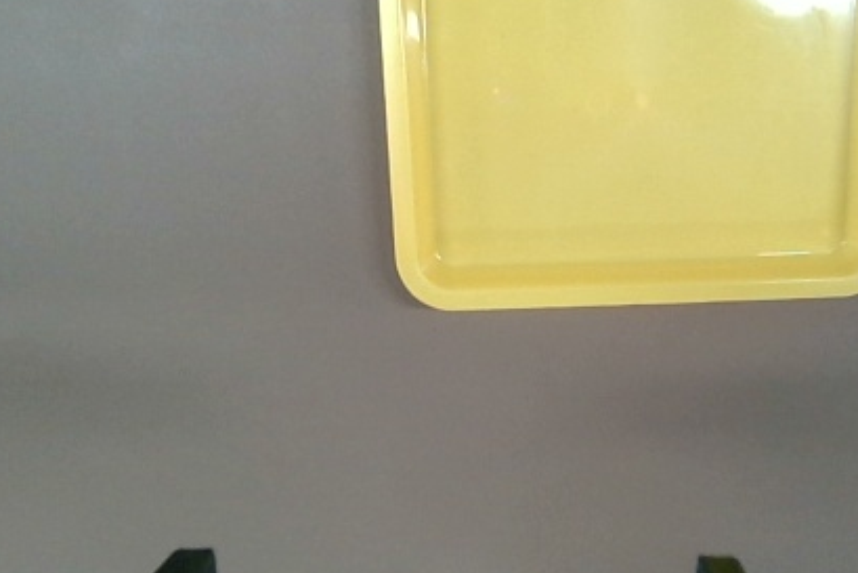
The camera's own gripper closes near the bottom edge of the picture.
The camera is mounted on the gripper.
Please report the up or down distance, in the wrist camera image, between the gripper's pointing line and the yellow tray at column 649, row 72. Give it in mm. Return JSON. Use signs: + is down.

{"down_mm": -149}

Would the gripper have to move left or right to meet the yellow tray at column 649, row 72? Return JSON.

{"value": "right"}

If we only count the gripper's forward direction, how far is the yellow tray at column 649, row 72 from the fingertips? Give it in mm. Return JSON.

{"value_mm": 393}

